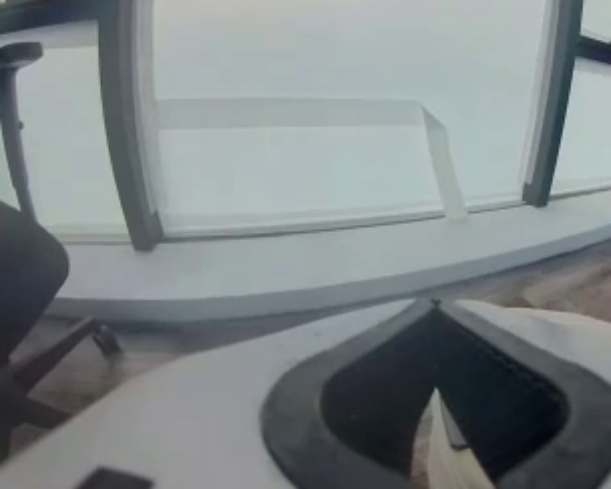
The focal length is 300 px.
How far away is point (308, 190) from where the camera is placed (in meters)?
1.16

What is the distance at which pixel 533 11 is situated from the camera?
2.392 ft

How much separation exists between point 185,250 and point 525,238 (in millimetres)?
1271

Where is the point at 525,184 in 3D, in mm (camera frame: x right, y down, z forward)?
(1054, -246, 1195)

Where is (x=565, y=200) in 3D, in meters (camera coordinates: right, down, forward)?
(1.328, -0.152, 1.186)

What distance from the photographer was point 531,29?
776 mm

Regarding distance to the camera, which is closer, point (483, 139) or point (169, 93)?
point (169, 93)

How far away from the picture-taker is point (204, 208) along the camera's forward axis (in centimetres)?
118.3

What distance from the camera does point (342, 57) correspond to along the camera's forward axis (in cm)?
88.5

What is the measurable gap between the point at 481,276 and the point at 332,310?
1.761 feet

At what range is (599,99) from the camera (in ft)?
3.03

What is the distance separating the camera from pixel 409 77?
3.016 ft

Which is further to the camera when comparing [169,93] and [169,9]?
[169,93]

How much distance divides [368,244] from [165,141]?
0.78 metres

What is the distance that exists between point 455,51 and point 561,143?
0.80 meters

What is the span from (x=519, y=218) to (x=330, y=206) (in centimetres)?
83.6

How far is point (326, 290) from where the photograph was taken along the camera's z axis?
0.97m

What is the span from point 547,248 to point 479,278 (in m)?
0.34

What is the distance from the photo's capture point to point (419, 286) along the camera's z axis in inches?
39.06

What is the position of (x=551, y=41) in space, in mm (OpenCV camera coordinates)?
(1000, -837, 783)
